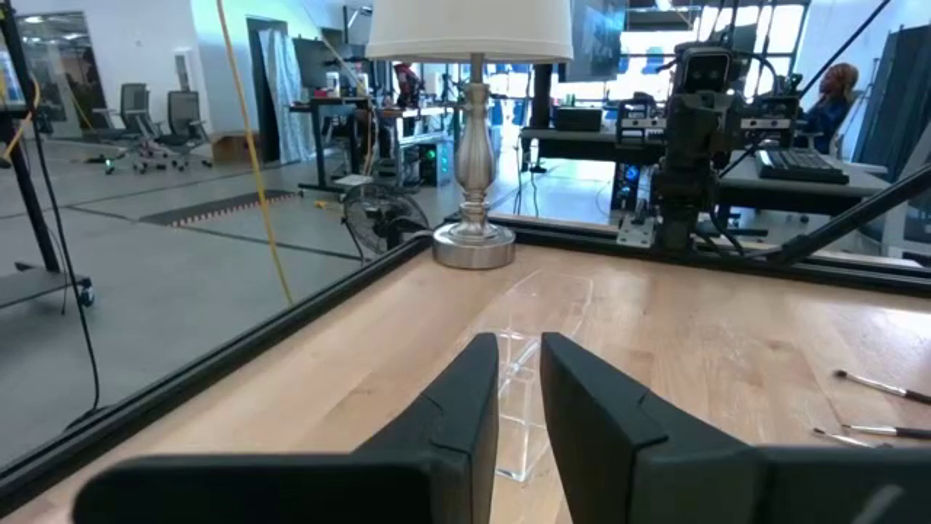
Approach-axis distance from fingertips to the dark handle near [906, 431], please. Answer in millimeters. 199 millimeters
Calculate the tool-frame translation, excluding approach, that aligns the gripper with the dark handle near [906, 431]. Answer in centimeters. 32.4 centimeters to the right, 18.4 centimeters down
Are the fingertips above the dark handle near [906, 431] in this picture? yes
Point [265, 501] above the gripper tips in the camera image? no
